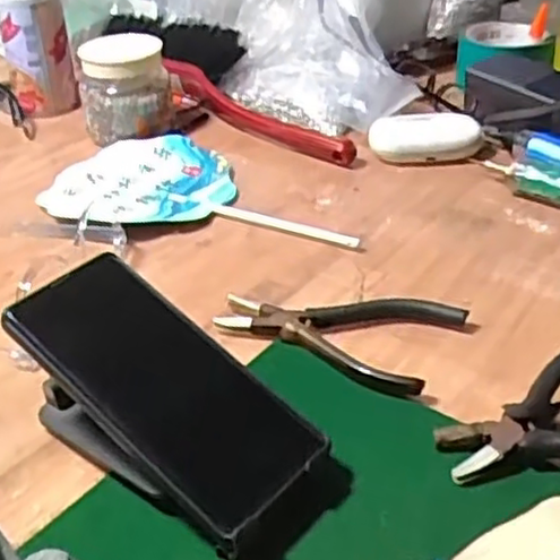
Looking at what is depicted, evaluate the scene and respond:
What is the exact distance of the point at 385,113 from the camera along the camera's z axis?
67.5 centimetres

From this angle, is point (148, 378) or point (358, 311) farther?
point (358, 311)

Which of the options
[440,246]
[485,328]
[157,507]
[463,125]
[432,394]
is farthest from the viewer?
[463,125]

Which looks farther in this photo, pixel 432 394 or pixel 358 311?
pixel 358 311

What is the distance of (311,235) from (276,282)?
0.187 feet

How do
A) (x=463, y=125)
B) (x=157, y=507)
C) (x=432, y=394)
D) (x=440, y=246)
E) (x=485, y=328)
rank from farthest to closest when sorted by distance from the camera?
1. (x=463, y=125)
2. (x=440, y=246)
3. (x=485, y=328)
4. (x=432, y=394)
5. (x=157, y=507)

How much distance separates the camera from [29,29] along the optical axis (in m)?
0.757

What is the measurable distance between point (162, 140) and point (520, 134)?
303mm

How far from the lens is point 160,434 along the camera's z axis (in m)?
0.373

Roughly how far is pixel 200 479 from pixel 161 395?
45 mm

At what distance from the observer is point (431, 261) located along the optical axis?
1.807 feet

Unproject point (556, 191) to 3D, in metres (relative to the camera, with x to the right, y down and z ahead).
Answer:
(0.202, -0.065, 0.594)

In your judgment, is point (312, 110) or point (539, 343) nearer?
point (539, 343)

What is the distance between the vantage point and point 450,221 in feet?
1.964

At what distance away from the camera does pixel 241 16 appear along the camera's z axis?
82.6 centimetres

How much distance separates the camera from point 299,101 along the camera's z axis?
0.735 meters

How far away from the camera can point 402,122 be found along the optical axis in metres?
0.672

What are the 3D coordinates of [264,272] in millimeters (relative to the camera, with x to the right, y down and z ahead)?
(-11, -6, 555)

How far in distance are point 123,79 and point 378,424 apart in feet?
1.388

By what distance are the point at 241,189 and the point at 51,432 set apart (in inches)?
11.40

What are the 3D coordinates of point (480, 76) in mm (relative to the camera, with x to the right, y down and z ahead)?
(179, -182, 722)

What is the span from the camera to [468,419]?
1.393 feet

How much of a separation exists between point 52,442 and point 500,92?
48.1cm
